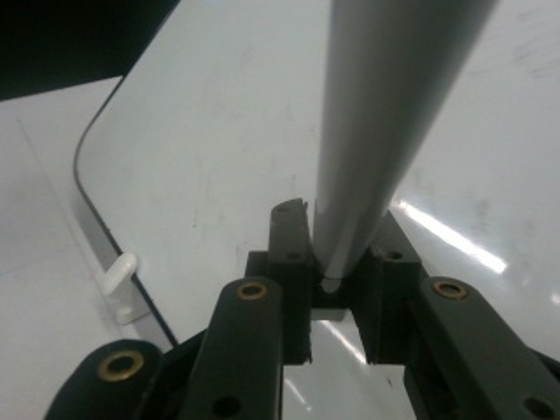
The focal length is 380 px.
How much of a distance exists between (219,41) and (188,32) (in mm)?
32

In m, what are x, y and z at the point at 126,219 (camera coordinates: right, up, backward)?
(-0.078, -0.005, -0.196)

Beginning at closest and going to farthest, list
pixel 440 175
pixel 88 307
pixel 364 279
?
1. pixel 364 279
2. pixel 440 175
3. pixel 88 307

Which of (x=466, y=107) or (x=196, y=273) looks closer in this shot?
(x=466, y=107)

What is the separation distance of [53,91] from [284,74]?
0.341 metres

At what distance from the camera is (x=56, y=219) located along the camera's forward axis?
0.833 ft

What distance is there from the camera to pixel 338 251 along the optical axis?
0.074 meters

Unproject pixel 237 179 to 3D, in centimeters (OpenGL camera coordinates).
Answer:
(-1.8, 1.3, -16.4)

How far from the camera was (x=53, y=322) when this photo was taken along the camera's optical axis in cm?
19.5

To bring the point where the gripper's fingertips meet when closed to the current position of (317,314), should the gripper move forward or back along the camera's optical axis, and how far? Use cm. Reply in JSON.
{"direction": "back", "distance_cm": 1.8}

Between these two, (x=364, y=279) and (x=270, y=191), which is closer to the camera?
(x=364, y=279)

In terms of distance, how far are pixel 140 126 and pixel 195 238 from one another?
8.9 cm

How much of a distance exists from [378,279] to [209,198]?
10.9 cm

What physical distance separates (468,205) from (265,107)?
0.316 feet

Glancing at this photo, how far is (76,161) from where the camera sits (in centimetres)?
24.4

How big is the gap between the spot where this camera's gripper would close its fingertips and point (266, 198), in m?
0.045

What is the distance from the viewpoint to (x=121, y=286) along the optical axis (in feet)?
0.580

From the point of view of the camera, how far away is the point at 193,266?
0.161m

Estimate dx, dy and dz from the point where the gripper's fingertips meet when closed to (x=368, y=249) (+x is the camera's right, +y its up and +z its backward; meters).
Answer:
(0.006, -0.002, 0.032)

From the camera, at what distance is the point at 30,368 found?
0.581 feet

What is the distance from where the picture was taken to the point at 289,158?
0.152 m

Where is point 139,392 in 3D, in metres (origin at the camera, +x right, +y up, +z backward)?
(-0.019, -0.025, -0.052)

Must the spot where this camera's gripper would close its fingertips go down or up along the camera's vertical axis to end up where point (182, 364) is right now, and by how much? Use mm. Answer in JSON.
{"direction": "down", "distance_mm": 20}

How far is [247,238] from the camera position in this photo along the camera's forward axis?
150 mm

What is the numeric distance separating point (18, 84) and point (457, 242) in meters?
0.461

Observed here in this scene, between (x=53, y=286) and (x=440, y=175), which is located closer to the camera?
(x=440, y=175)

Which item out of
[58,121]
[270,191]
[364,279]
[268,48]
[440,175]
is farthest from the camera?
[58,121]
